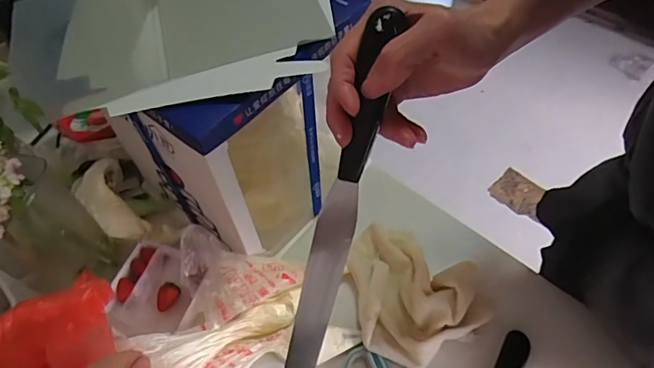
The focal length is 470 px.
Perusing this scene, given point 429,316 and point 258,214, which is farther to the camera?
point 258,214

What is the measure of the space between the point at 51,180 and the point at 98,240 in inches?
4.59

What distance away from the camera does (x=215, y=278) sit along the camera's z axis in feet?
2.014

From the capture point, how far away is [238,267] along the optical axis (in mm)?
615

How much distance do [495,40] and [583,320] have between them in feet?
1.470

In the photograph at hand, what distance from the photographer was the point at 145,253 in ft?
2.186

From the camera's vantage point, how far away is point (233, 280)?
0.611m

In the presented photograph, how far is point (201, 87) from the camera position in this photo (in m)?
0.444

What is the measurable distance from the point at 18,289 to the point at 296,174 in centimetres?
41.4

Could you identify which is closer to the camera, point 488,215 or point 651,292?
point 651,292

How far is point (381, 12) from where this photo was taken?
308mm

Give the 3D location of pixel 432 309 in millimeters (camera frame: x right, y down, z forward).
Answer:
(129, 154, 574)

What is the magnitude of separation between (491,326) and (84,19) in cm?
66.2

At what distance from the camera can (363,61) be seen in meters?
0.318

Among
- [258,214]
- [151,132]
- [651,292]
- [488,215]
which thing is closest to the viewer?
[651,292]

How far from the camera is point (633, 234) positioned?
438 mm

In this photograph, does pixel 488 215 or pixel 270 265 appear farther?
pixel 488 215

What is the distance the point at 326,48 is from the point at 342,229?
22.6 cm

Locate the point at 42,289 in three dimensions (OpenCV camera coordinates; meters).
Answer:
(-0.400, 0.148, 0.645)

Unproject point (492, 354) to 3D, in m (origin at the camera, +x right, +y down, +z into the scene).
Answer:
(0.207, 0.214, 0.585)

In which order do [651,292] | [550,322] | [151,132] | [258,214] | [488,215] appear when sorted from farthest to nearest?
[488,215] → [258,214] → [550,322] → [151,132] → [651,292]

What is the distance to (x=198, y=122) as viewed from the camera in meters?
0.441

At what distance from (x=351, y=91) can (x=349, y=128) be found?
0.99 inches
